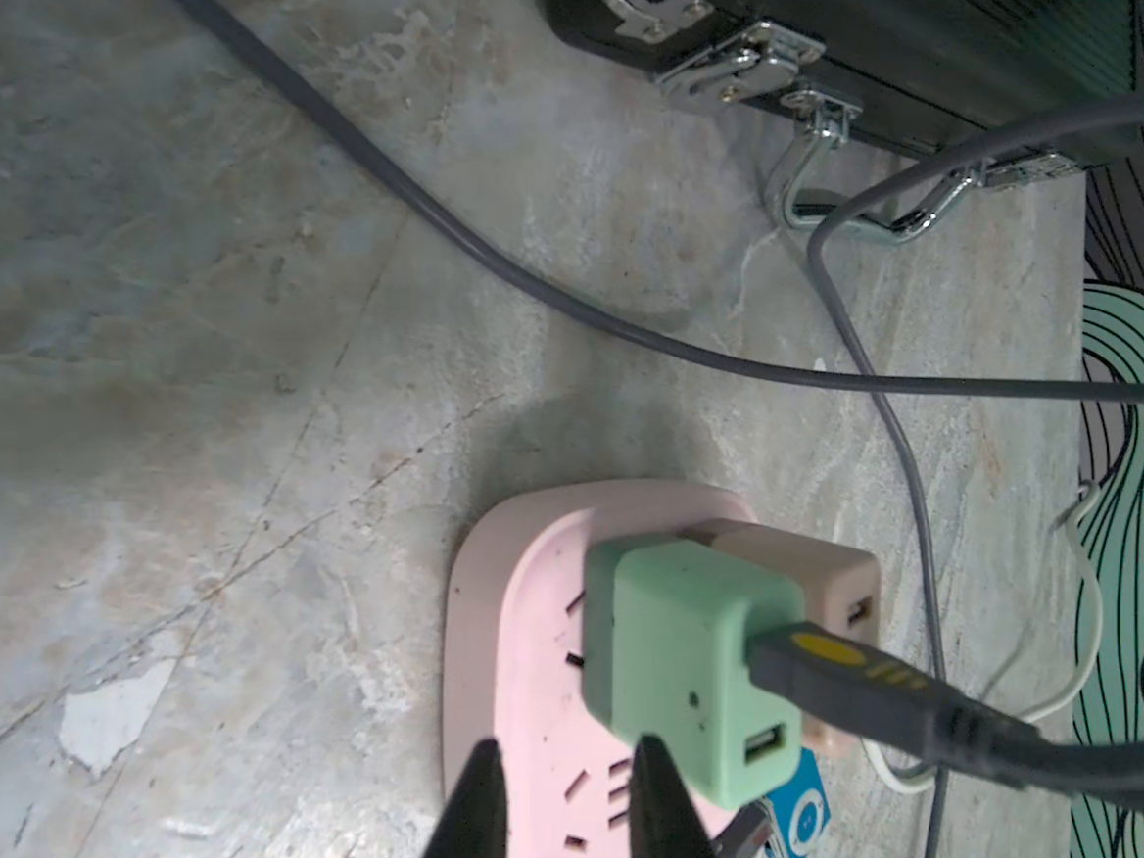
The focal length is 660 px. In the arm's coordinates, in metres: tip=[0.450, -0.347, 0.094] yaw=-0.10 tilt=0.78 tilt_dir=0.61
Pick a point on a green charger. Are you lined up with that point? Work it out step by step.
Green charger: pixel (697, 673)
Spot straight below the gripper: (369, 612)
Gap right in the picture ≈ 0.040 m
Gap up in the picture ≈ -0.002 m
Picture right, in the arm's axes = (cos(yaw), sin(yaw)) = (cos(-0.10), sin(-0.10)) = (0.995, -0.100)
Picture up, in the arm's axes = (-sin(yaw), cos(yaw)) = (0.100, 0.995)
Move = gap right * picture right + gap up * picture up = 0.040 * (0.995, -0.100) + (-0.002) * (0.100, 0.995) = (0.040, -0.006) m
Goal = tip + move = (0.450, -0.347) + (0.040, -0.006) = (0.490, -0.353) m
Distance to move = sqrt(0.040^2 + (-0.006)^2) = 0.040 m
Lined up (within 0.02 m)? 0.040 >= 0.02, so no
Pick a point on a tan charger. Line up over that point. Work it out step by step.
Tan charger: pixel (846, 581)
Spot straight below the gripper: (369, 612)
Gap right in the picture ≈ 0.078 m
Gap up in the picture ≈ 0.011 m
Picture right, in the arm's axes = (cos(yaw), sin(yaw)) = (cos(-0.10), sin(-0.10)) = (0.995, -0.100)
Picture up, in the arm's axes = (-sin(yaw), cos(yaw)) = (0.100, 0.995)
Move = gap right * picture right + gap up * picture up = 0.078 * (0.995, -0.100) + 0.011 * (0.100, 0.995) = (0.079, 0.003) m
Goal = tip + move = (0.450, -0.347) + (0.079, 0.003) = (0.529, -0.344) m
Distance to move = sqrt(0.079^2 + 0.003^2) = 0.079 m
Lined up to begin with (within 0.02 m)? 0.079 >= 0.02, so no
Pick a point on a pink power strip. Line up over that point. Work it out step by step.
Pink power strip: pixel (516, 682)
Spot straight below the gripper: (369, 612)
Gap right in the picture ≈ 0.024 m
Gap up in the picture ≈ -0.013 m
Picture right, in the arm's axes = (cos(yaw), sin(yaw)) = (cos(-0.10), sin(-0.10)) = (0.995, -0.100)
Picture up, in the arm's axes = (-sin(yaw), cos(yaw)) = (0.100, 0.995)
Move = gap right * picture right + gap up * picture up = 0.024 * (0.995, -0.100) + (-0.013) * (0.100, 0.995) = (0.023, -0.015) m
Goal = tip + move = (0.450, -0.347) + (0.023, -0.015) = (0.473, -0.362) m
Distance to move = sqrt(0.023^2 + (-0.015)^2) = 0.027 m
Lined up to begin with (within 0.02 m)? 0.027 >= 0.02, so no
